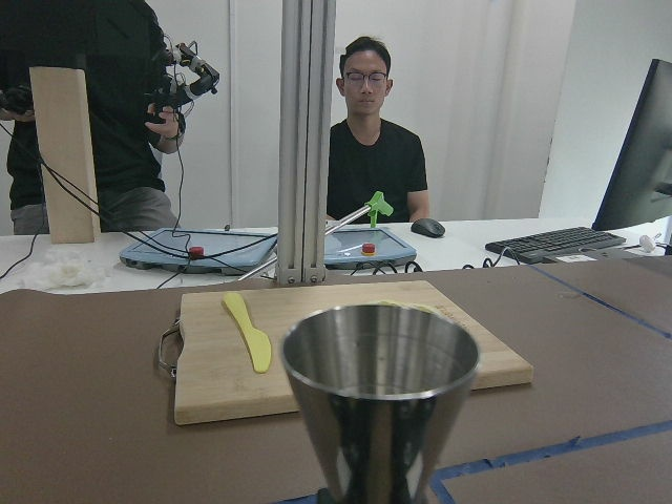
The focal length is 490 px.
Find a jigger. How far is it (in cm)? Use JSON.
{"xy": [385, 398], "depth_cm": 14.5}
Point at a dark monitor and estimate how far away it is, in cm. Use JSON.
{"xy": [637, 196], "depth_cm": 98.3}
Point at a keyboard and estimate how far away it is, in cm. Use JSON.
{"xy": [572, 240], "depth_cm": 132.2}
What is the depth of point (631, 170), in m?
0.922
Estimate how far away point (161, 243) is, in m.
1.093
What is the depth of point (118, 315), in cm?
57.0
